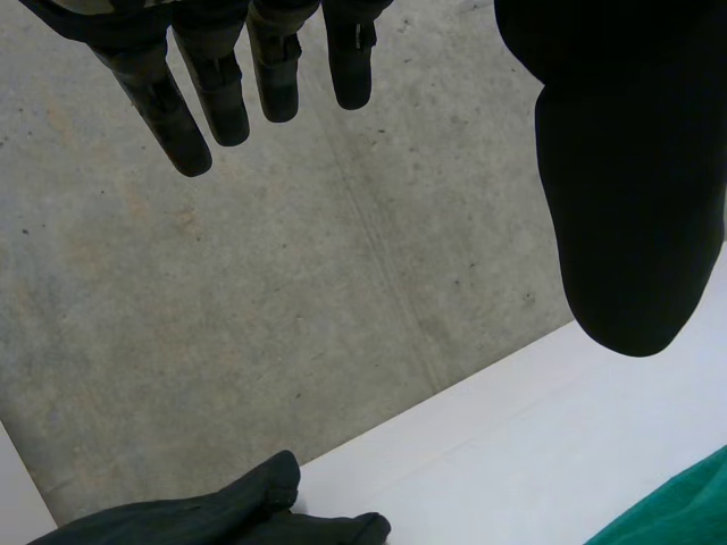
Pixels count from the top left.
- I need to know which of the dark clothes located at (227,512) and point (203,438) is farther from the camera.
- Farther: point (203,438)
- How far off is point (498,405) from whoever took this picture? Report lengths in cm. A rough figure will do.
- That's 60 cm.
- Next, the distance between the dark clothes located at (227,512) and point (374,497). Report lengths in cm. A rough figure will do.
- roughly 18 cm
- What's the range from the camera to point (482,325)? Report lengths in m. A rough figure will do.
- 0.75 m, roughly.
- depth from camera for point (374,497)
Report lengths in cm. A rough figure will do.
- Roughly 51 cm from the viewpoint.
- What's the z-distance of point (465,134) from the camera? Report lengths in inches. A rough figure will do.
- The camera is 29 in from point (465,134).
